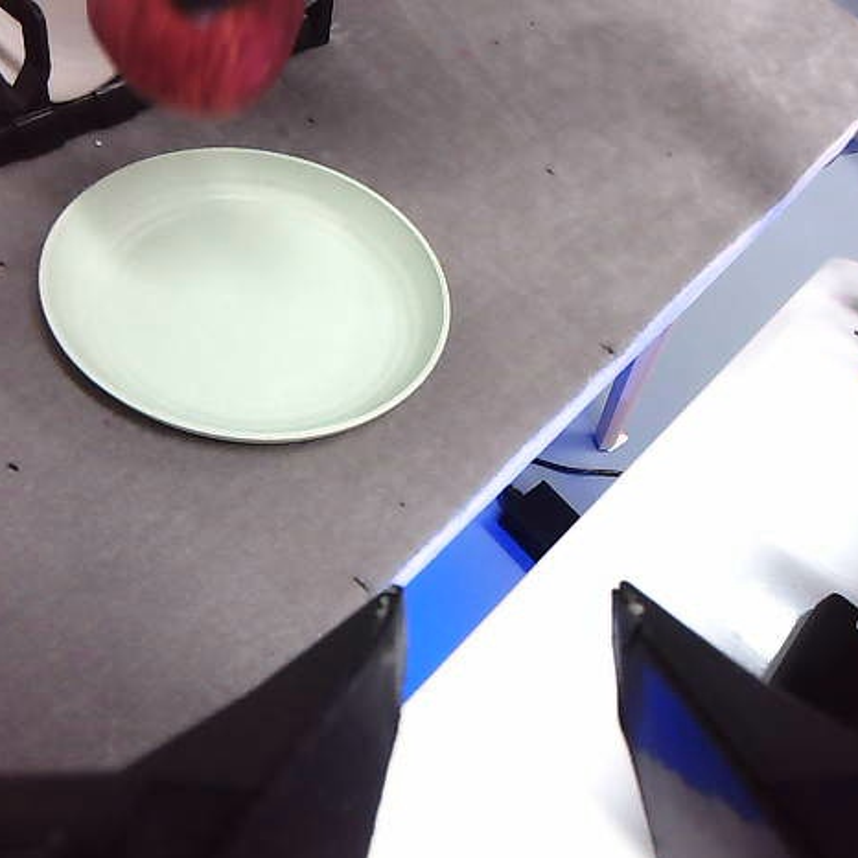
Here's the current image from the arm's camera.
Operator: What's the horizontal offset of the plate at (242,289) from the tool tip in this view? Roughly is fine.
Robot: 141 mm to the left or so.
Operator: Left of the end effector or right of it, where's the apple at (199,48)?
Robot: The answer is left.
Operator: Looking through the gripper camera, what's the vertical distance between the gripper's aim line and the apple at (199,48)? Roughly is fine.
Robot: Shift 101 mm up to line up.
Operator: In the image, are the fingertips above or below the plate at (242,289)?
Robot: The fingertips appear below the plate at (242,289) in the image.
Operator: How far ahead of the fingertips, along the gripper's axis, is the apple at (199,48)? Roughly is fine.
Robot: Still 247 mm.
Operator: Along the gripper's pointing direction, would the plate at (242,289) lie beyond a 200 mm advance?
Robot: yes
